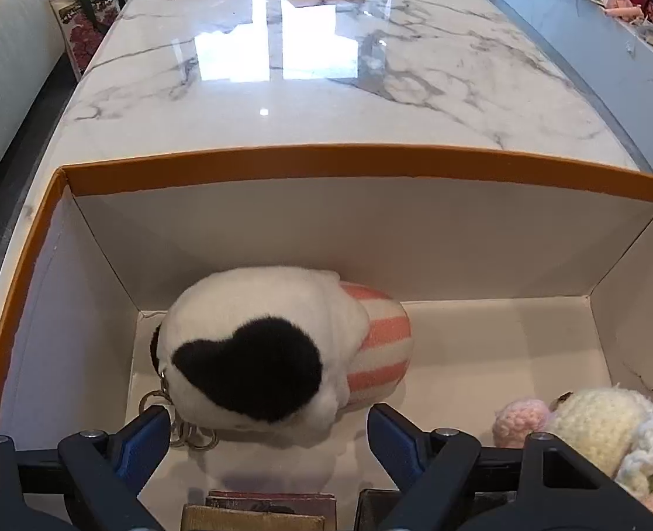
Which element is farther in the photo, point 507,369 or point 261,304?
point 507,369

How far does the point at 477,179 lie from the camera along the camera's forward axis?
158 mm

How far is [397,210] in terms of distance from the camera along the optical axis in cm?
16.9

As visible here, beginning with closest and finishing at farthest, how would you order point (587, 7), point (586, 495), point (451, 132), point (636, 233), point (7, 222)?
1. point (586, 495)
2. point (636, 233)
3. point (451, 132)
4. point (7, 222)
5. point (587, 7)

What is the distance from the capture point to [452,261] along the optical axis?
0.651 feet

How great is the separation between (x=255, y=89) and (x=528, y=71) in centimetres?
29.6

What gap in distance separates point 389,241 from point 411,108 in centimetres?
20.5

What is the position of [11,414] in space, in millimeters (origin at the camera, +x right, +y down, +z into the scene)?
(-89, 41, 96)

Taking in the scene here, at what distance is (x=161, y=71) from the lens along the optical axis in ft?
1.211

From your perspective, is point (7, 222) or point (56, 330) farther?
point (7, 222)

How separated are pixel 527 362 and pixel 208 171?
178 mm

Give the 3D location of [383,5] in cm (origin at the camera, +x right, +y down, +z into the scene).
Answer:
(8.1, -32.8, 48.1)

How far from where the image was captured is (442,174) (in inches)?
6.12

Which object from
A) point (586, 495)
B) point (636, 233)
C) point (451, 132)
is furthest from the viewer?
point (451, 132)

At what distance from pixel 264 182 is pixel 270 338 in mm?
58

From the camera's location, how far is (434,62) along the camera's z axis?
1.299ft

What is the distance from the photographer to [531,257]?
7.82 inches

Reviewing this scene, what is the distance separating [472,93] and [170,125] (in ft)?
0.864

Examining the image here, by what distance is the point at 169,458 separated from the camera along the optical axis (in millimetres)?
168

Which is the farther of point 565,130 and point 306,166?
point 565,130

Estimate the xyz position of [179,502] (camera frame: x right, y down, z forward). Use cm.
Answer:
(-6.0, 9.9, 15.7)

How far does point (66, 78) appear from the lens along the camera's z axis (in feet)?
3.339

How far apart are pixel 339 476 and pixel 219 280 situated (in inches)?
3.78
